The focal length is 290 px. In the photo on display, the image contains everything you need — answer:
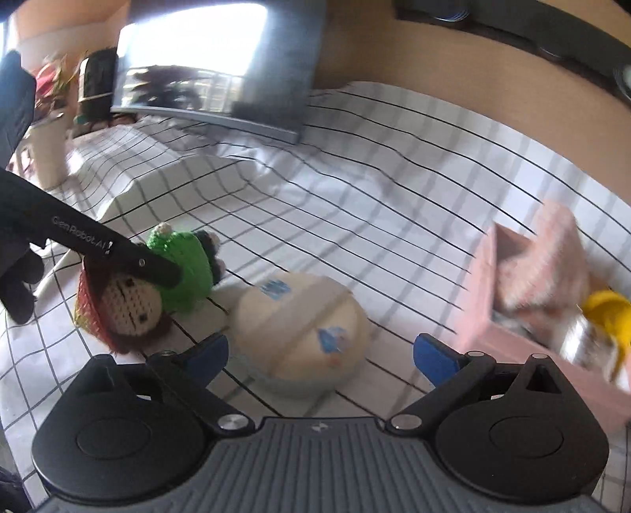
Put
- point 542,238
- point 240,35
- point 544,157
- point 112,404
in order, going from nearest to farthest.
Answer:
point 112,404
point 542,238
point 544,157
point 240,35

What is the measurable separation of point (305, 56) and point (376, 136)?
0.517 feet

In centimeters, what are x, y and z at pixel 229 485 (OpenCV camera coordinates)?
(-1.5, 3.7, 3.7)

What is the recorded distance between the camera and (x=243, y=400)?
173 millimetres

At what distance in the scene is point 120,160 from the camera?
15.20 inches

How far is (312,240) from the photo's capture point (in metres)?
0.34

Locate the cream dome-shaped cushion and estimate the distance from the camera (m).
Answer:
(300, 335), 0.183 m

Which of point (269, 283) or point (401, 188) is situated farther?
point (401, 188)

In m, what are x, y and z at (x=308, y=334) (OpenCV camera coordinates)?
(-0.005, 0.046, 0.184)

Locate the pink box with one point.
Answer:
[479,291]

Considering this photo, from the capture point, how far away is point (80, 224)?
11.9 centimetres

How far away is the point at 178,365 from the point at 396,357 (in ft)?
0.58

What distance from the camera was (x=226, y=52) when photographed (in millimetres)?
367

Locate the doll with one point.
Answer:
(158, 284)

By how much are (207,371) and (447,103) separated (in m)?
0.42

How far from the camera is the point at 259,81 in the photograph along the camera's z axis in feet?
1.17

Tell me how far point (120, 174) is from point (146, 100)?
0.30m

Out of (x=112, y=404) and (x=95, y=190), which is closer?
(x=112, y=404)

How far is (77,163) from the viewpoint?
0.43 meters

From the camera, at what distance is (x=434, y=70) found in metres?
0.34
